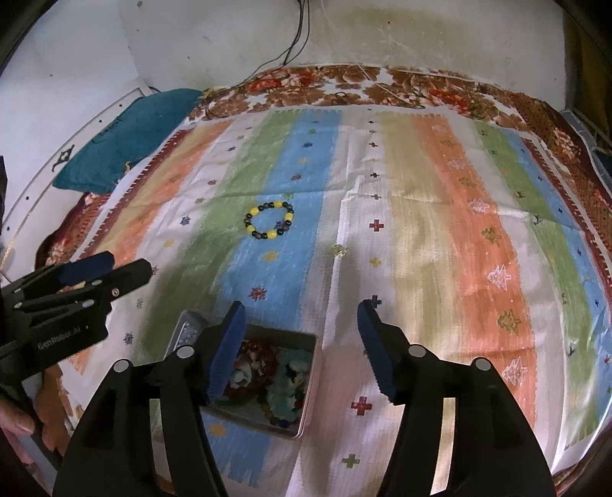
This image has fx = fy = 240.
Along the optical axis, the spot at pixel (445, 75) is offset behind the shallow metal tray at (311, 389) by 43 cm.
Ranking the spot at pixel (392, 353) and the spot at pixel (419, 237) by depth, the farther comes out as the spot at pixel (419, 237).
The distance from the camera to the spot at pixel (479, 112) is 51 cm.
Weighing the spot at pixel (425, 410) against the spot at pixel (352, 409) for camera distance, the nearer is the spot at pixel (425, 410).
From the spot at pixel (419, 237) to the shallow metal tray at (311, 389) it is 24 cm.
